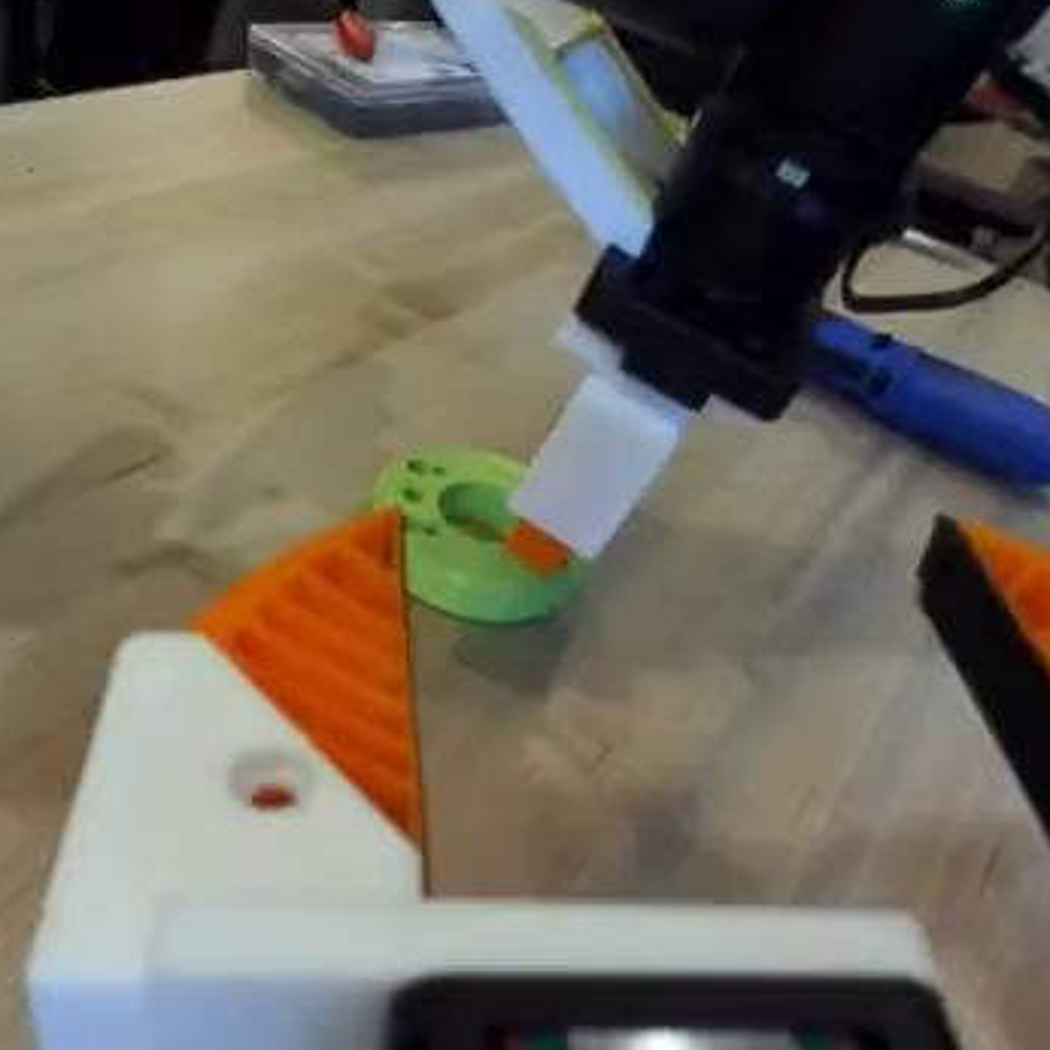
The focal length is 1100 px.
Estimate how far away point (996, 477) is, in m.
0.611
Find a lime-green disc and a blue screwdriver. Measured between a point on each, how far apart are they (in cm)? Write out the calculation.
Lime-green disc: pixel (453, 487), depth ≈ 44.8 cm
Blue screwdriver: pixel (972, 417), depth ≈ 59.0 cm
Gap across the image ≈ 28.5 cm
Depth gap = 59.0 − 44.8 = 14.2 cm
Straight-line distance = √(gap across the image² + depth gap²) = √(28.5² + 14.2²) = 31.8 cm
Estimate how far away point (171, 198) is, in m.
0.638
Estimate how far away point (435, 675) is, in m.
0.390
